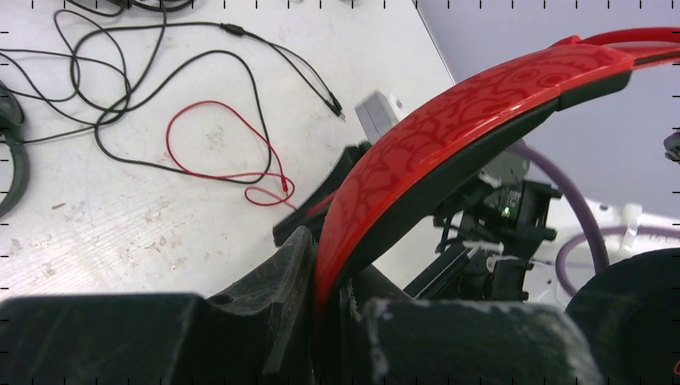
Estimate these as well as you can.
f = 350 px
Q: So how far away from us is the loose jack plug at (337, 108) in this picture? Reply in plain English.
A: From the viewpoint of this photo, the loose jack plug at (337, 108) is 57.8 cm away.
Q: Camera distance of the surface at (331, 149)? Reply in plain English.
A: The distance between the lens and the surface at (331, 149) is 56.3 cm.
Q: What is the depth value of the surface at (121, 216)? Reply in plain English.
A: The distance from the camera to the surface at (121, 216) comes out to 40.5 cm.
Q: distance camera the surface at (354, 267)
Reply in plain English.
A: The depth of the surface at (354, 267) is 8.7 cm.
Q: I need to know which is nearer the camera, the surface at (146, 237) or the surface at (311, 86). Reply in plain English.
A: Looking at the surface at (146, 237) and the surface at (311, 86), the camera sits closer to the surface at (146, 237).
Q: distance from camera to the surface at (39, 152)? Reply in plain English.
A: The depth of the surface at (39, 152) is 37.8 cm.
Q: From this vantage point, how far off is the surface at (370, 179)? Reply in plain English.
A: In camera coordinates, the surface at (370, 179) has a depth of 8.9 cm.
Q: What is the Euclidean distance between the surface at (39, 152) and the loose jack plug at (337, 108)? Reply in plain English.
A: Between the surface at (39, 152) and the loose jack plug at (337, 108), the distance is 39.7 cm.
